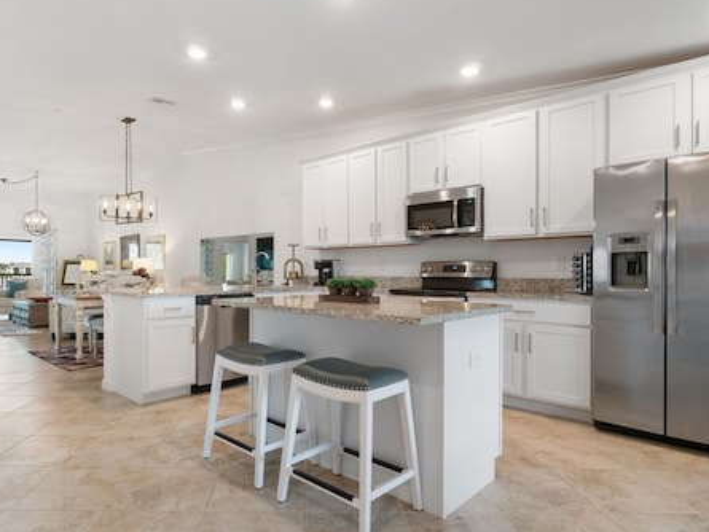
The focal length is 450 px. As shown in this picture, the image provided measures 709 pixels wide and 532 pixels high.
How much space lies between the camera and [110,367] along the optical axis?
375 cm

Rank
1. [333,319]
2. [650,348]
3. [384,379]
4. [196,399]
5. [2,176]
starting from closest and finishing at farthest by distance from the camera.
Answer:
[384,379]
[333,319]
[650,348]
[196,399]
[2,176]

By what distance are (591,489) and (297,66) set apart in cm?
346

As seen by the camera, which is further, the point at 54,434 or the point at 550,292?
the point at 550,292

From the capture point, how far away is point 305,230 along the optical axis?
5.18m

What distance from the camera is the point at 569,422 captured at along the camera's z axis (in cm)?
340

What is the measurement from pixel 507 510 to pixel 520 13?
286 centimetres

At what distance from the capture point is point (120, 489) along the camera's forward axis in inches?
81.5

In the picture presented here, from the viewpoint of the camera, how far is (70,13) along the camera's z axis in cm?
274

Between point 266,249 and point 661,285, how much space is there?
4200mm

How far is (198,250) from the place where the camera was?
22.6ft

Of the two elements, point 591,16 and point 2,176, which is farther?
point 2,176

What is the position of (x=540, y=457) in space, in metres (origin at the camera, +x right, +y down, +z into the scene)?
(1.07, 1.13, 2.74)

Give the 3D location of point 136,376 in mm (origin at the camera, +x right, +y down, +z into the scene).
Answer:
(-1790, 907, 3466)

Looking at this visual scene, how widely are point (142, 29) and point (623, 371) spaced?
3.95m

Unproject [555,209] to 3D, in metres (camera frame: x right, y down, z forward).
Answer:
(1.53, -0.43, 3.69)

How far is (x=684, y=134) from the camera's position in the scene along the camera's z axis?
3245mm

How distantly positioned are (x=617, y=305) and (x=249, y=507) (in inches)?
103

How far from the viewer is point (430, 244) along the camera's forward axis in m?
4.61

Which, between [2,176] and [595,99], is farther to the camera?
[2,176]

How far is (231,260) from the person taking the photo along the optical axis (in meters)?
6.31

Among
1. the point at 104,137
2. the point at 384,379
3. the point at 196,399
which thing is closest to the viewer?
the point at 384,379

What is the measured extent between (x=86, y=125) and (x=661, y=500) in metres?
6.08
